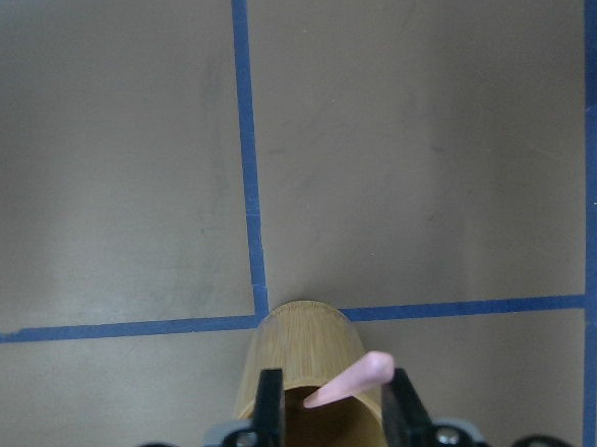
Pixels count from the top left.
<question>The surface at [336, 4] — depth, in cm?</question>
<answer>~31.2 centimetres.</answer>
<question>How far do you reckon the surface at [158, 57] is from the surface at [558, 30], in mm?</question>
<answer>~267 millimetres.</answer>
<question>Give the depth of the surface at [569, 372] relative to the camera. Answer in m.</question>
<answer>~0.343 metres.</answer>
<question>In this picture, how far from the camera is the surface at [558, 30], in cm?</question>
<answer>~31.4 centimetres.</answer>
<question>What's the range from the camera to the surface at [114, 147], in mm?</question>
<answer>~323 millimetres.</answer>
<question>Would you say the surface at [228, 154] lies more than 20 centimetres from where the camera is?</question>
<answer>Yes.</answer>
